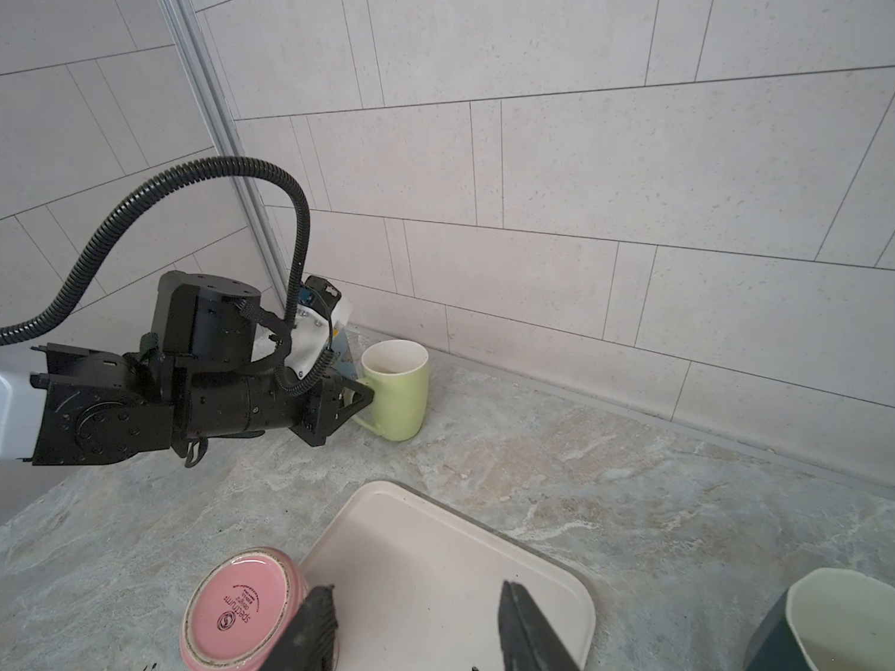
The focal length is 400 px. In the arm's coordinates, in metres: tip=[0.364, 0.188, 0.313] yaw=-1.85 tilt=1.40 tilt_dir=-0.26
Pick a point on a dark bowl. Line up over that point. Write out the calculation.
Dark bowl: pixel (866, 644)
Where the gripper would land: below the picture
Gap right in the picture ~ 0.258 m
Gap up in the picture ~ 0.059 m
Picture right, in the arm's axes = (cos(yaw), sin(yaw)) = (cos(-1.85), sin(-1.85)) = (-0.276, -0.961)
Picture up, in the arm's axes = (-sin(yaw), cos(yaw)) = (0.961, -0.276)
Move = gap right * picture right + gap up * picture up = 0.258 * (-0.276, -0.961) + 0.059 * (0.961, -0.276) = (-0.015, -0.264) m
Target = tip + move = (0.364, 0.188) + (-0.015, -0.264) = (0.349, -0.076) m
Length of the move = sqrt((-0.015)**2 + (-0.264)**2) = 0.264 m
Lined up before the move (within 0.02 m)? 0.264 >= 0.02, so no
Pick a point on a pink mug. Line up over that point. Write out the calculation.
Pink mug: pixel (241, 612)
Where the gripper would land: below the picture
Gap right in the picture ~ -0.149 m
Gap up in the picture ~ 0.092 m
Picture right, in the arm's axes = (cos(yaw), sin(yaw)) = (cos(-1.85), sin(-1.85)) = (-0.276, -0.961)
Picture up, in the arm's axes = (-sin(yaw), cos(yaw)) = (0.961, -0.276)
Move = gap right * picture right + gap up * picture up = -0.149 * (-0.276, -0.961) + 0.092 * (0.961, -0.276) = (0.130, 0.118) m
Target = tip + move = (0.364, 0.188) + (0.130, 0.118) = (0.494, 0.306) m
Length of the move = sqrt(0.130**2 + 0.118**2) = 0.176 m
Lined up before the move (within 0.02 m)? 0.176 >= 0.02, so no
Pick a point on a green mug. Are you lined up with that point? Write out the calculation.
Green mug: pixel (396, 391)
Where the gripper would land: below the picture
Gap right in the picture ~ -0.047 m
Gap up in the picture ~ 0.326 m
Picture right, in the arm's axes = (cos(yaw), sin(yaw)) = (cos(-1.85), sin(-1.85)) = (-0.276, -0.961)
Picture up, in the arm's axes = (-sin(yaw), cos(yaw)) = (0.961, -0.276)
Move = gap right * picture right + gap up * picture up = -0.047 * (-0.276, -0.961) + 0.326 * (0.961, -0.276) = (0.326, -0.045) m
Target = tip + move = (0.364, 0.188) + (0.326, -0.045) = (0.690, 0.143) m
Length of the move = sqrt(0.326**2 + (-0.045)**2) = 0.329 m
Lined up (within 0.02 m)? 0.329 >= 0.02, so no
